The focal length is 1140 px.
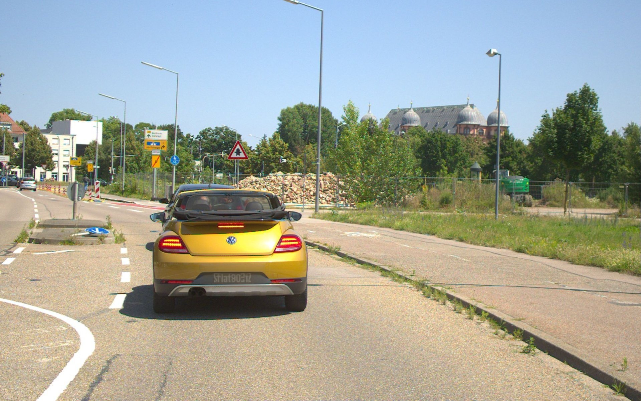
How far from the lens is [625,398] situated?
8275 mm

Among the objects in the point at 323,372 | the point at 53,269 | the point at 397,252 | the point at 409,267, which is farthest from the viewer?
the point at 397,252

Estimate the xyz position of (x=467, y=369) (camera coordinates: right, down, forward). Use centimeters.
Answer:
(124, 143, 956)

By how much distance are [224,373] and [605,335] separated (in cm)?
403

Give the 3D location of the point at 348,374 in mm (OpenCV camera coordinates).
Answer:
(247, 1445, 9338)

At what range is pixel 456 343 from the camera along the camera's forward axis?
36.6ft

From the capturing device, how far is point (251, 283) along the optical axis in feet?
40.2

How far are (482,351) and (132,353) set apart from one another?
322 cm

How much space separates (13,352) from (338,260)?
12.6 meters

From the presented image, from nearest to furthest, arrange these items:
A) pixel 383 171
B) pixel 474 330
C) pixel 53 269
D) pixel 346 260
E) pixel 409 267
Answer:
pixel 474 330, pixel 53 269, pixel 409 267, pixel 346 260, pixel 383 171

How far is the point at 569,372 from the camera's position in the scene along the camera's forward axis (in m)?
9.58

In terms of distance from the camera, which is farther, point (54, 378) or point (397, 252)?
point (397, 252)

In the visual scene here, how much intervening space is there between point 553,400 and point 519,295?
6.99 m

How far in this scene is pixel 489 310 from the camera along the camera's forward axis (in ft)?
43.4

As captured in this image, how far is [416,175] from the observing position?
6899 cm

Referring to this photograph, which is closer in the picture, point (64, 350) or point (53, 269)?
point (64, 350)

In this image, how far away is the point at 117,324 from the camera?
41.1ft

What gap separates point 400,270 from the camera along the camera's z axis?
63.2 feet

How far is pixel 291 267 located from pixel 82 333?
2.30 meters

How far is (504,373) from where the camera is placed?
30.8 feet

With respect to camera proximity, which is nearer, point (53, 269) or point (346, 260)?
point (53, 269)

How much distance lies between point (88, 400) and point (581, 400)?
11.6 feet

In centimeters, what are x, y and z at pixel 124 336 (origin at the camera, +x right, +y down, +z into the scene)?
(-196, 141, 1158)
